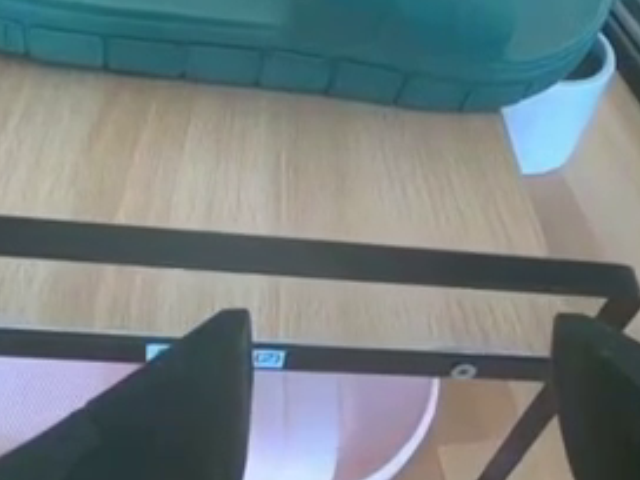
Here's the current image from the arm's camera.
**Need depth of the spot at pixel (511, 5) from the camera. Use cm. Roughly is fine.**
26

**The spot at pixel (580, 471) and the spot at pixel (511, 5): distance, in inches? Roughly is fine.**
8

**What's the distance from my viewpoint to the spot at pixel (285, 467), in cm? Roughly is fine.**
30

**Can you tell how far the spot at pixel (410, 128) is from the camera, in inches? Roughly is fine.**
11

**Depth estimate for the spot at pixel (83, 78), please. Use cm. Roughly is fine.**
26

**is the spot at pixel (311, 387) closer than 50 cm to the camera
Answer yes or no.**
Yes.

